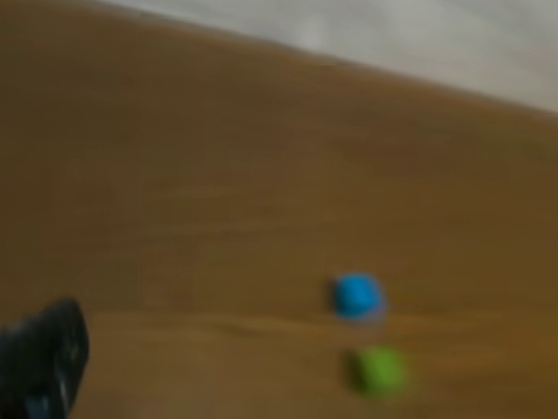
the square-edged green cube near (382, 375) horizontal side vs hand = Right.
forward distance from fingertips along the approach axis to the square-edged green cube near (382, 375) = 7.0 in.
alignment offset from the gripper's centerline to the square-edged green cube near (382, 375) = Right by 1.2 in, down by 9.2 in.
